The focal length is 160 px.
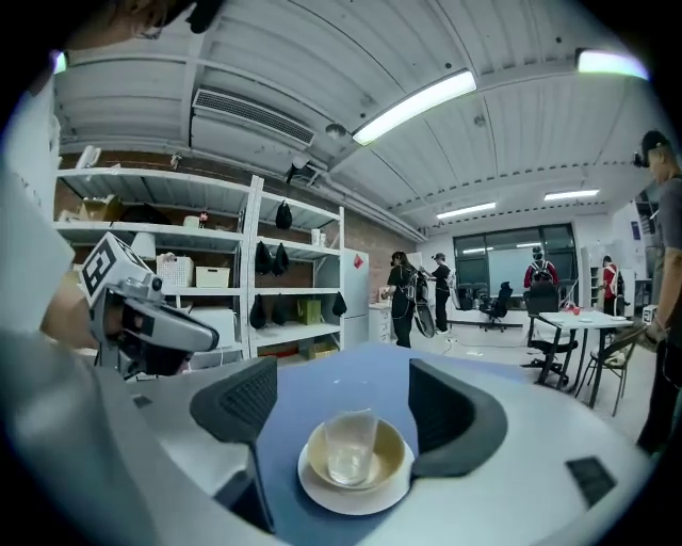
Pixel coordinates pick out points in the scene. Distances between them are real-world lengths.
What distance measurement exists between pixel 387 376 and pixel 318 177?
2367mm

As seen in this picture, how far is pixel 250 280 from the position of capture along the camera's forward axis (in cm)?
113.5

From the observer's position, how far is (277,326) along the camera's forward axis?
1607mm

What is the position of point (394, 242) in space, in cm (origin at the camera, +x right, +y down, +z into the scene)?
(132.9, -86.6, 380.7)

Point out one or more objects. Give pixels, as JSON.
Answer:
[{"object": "cream bowl", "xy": [391, 455]}, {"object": "round white saucer", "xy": [357, 497]}, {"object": "clear glass tumbler", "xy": [351, 447]}]

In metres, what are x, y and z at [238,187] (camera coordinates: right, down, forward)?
(-0.817, -0.719, 1.048)

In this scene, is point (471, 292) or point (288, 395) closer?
point (288, 395)

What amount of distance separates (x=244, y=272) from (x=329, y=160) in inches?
77.15

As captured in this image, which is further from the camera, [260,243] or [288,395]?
[260,243]

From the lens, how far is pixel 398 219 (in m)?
3.121

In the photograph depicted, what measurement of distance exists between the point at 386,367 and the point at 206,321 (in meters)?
1.110

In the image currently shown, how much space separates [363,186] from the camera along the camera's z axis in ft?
8.613

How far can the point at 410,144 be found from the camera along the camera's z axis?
162.3 centimetres

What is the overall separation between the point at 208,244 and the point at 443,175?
10.903 feet

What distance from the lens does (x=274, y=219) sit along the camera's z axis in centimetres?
173.3

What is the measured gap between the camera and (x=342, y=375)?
0.408 m

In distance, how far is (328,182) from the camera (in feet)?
6.648

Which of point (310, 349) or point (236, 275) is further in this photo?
point (310, 349)
